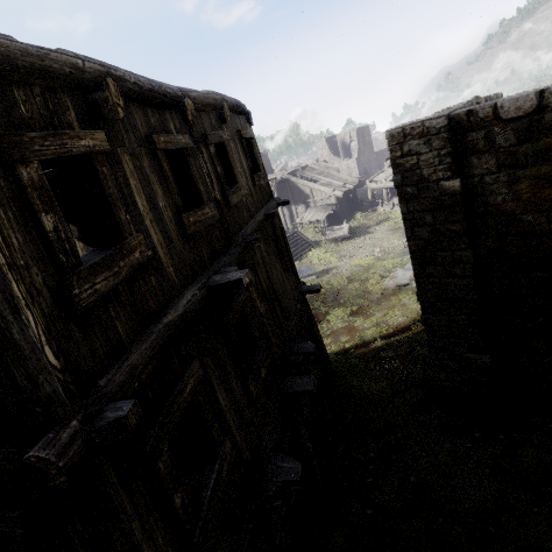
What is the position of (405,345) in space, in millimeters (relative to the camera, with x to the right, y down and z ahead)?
(4813, 2552, 14679)

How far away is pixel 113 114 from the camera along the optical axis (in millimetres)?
3946

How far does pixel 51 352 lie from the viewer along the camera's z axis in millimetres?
2515

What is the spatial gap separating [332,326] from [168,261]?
590 inches

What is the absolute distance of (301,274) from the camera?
2532cm

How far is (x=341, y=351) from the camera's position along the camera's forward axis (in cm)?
1583

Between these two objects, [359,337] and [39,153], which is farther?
[359,337]

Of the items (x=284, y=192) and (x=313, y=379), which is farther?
(x=284, y=192)

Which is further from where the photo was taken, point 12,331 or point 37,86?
point 37,86

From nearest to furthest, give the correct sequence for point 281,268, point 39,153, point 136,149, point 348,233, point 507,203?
point 39,153 < point 136,149 < point 507,203 < point 281,268 < point 348,233

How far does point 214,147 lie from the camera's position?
756 centimetres

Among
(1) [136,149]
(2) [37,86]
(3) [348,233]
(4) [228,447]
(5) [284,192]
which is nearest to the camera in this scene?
(2) [37,86]

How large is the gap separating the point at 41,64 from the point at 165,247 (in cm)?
223

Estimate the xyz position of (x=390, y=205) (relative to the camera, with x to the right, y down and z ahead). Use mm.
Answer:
(10753, -6701, 35904)

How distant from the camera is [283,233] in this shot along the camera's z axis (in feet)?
35.9

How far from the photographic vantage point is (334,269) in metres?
24.4

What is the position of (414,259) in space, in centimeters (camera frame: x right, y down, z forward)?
(338, -44, 955)

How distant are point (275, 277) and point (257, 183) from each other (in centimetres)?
242

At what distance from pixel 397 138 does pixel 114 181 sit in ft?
22.5

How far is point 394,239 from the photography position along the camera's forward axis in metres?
27.1

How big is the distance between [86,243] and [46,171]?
2.18 metres

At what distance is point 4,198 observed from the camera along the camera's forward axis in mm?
2467

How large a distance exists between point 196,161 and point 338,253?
22.2 meters
